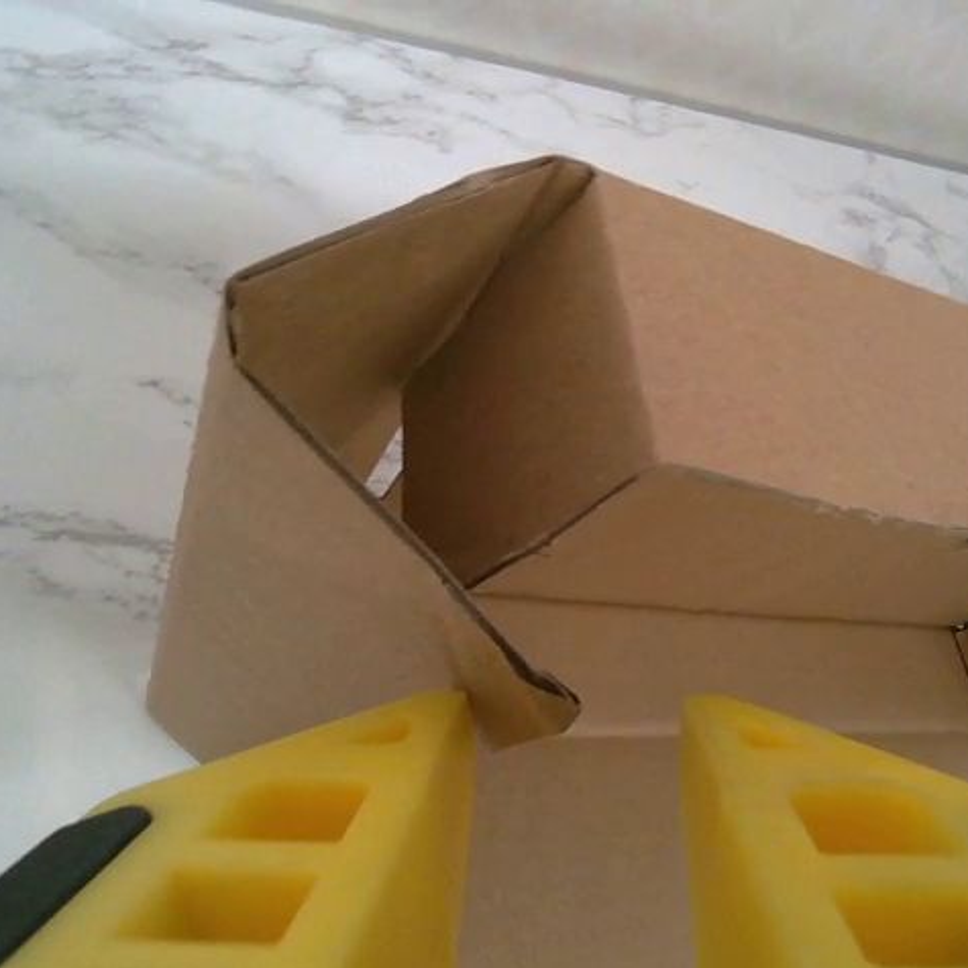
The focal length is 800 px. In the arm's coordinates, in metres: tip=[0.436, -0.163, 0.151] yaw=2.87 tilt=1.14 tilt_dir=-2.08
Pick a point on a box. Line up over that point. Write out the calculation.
Box: pixel (840, 388)
Going straight down, the gripper lands at: (329, 864)
Error right in the image ~ 0.025 m
Error up in the image ~ 0.043 m
Image right, in the arm's axes = (cos(yaw), sin(yaw)) = (cos(2.87), sin(2.87)) = (-0.963, 0.268)
Image up, in the arm's axes = (-sin(yaw), cos(yaw)) = (-0.268, -0.963)
Move = error right * image right + error up * image up = 0.025 * (-0.963, 0.268) + 0.043 * (-0.268, -0.963) = (-0.036, -0.035) m
New position = tip + move = (0.436, -0.163) + (-0.036, -0.035) = (0.400, -0.198) m
Distance to move = sqrt((-0.036)**2 + (-0.035)**2) = 0.050 m
Already lined up (within 0.02 m)? 0.050 >= 0.02, so no
